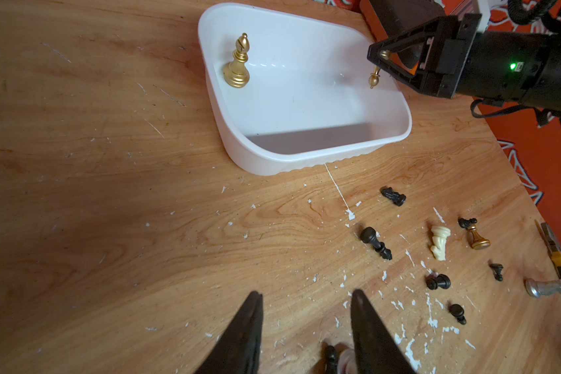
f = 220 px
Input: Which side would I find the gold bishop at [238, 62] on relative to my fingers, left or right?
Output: left
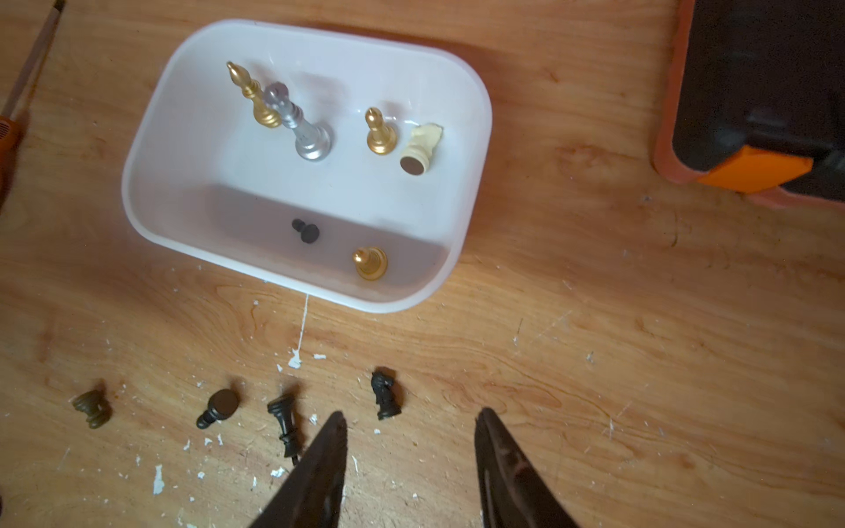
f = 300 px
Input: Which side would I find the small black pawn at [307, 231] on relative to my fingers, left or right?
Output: left
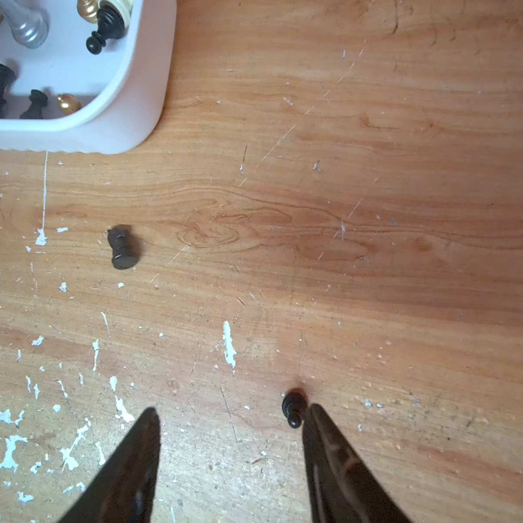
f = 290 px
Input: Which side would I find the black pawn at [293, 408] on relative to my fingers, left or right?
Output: right
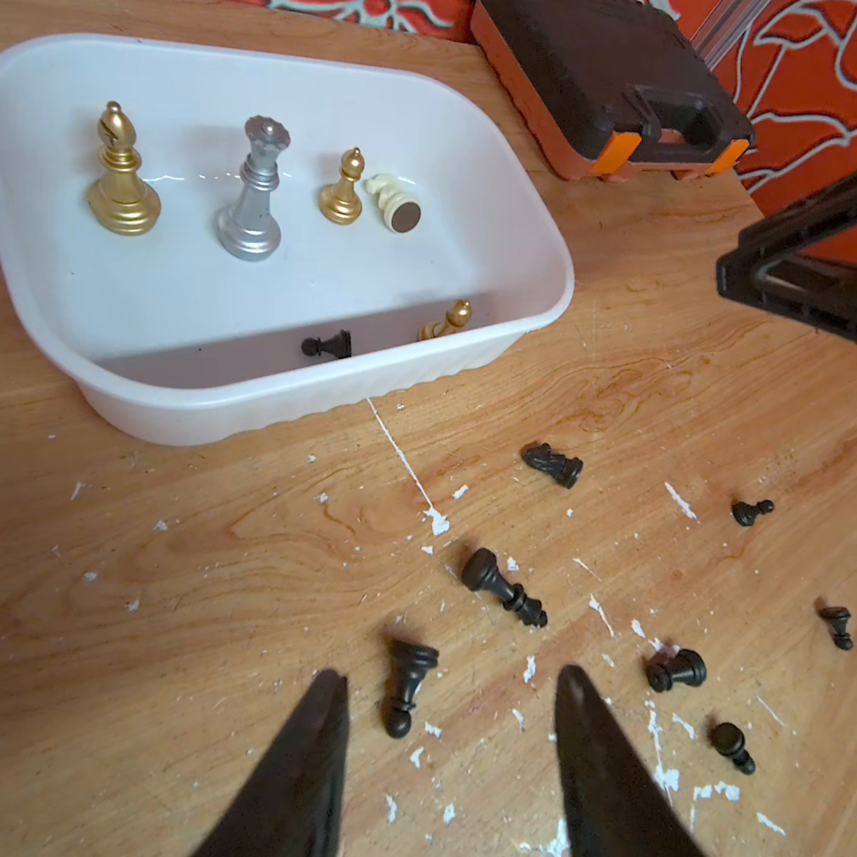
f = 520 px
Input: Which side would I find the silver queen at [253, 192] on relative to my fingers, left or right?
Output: left
